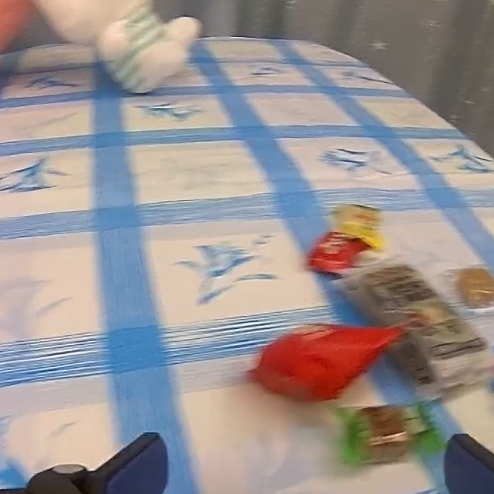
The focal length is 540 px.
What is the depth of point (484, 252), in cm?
34.9
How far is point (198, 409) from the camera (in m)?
0.22
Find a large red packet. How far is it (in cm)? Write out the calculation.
Location: (323, 359)
Edges: (325, 324), (325, 401)
Apparent size = 401 - 324 = 77 px
Real size ≈ 3.3 cm
Distance from the camera = focal length * real size / apparent size = 540 * 3.3 / 77 = 23.1 cm
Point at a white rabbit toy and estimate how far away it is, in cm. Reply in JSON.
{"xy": [105, 10], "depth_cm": 39.5}
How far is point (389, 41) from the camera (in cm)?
81.0
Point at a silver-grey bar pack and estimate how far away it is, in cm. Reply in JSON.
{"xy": [417, 319], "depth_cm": 25.3}
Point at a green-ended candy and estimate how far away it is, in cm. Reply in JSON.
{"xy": [385, 432], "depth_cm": 20.8}
